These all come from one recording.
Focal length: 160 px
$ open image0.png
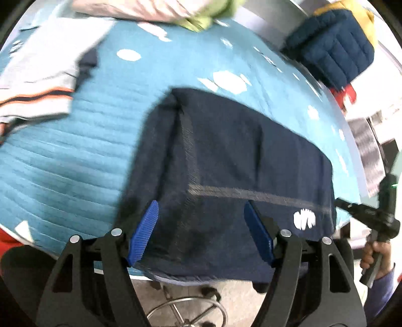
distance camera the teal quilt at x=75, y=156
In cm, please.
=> Around 13.4 cm.
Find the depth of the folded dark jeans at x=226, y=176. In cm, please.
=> Depth: 18.4 cm.
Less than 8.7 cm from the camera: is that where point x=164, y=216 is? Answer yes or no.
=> No.
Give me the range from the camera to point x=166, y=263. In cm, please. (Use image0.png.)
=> It's about 13.5 cm away.
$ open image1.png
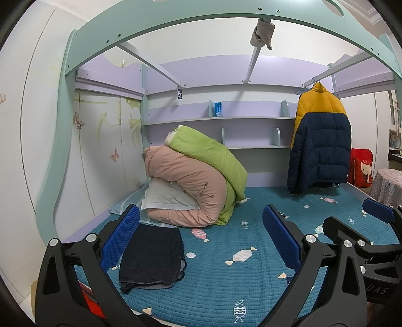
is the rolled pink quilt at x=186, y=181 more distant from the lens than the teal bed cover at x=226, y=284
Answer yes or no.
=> Yes.
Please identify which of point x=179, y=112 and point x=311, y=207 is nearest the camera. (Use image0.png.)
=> point x=179, y=112
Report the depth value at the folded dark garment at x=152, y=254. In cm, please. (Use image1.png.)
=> That's 52.0 cm.
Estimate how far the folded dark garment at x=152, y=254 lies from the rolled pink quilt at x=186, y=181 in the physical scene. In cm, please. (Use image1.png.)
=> It's about 42.6 cm.
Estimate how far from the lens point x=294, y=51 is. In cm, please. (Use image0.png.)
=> 56.9 cm, roughly.
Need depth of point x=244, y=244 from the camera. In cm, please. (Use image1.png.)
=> Approximately 66.6 cm.
